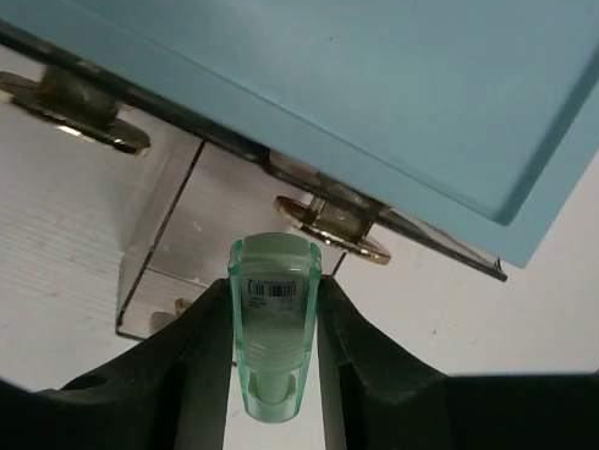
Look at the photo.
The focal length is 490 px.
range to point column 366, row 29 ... 9.8 cm
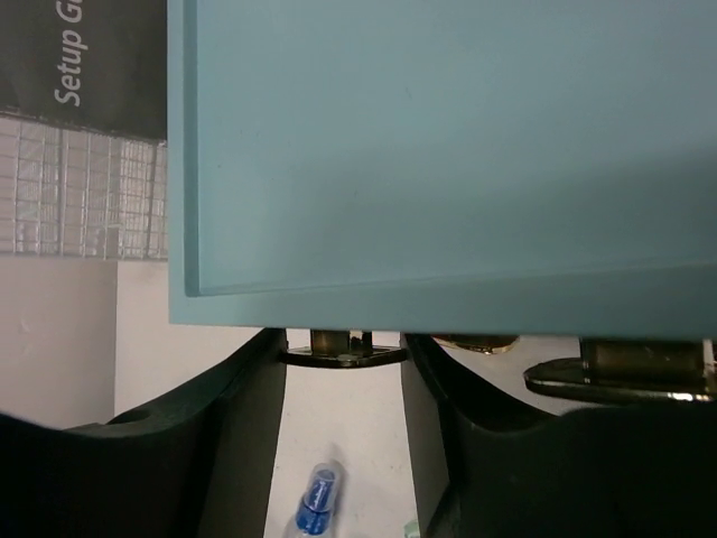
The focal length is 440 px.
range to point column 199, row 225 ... 13.1 cm
